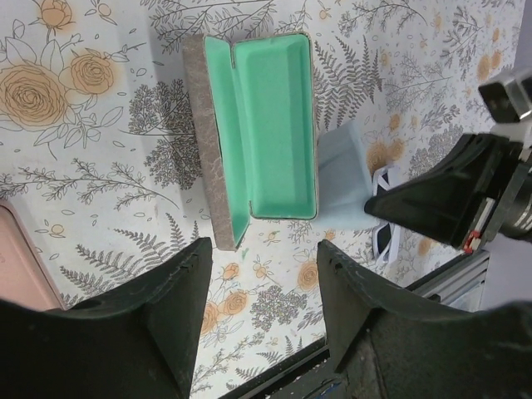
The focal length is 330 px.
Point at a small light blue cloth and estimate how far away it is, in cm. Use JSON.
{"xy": [346, 186], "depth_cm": 31.9}
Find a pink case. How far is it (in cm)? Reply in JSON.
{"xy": [27, 286], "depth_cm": 20.6}
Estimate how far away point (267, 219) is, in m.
0.323
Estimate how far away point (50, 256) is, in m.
0.238
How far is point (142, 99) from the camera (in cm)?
24.8
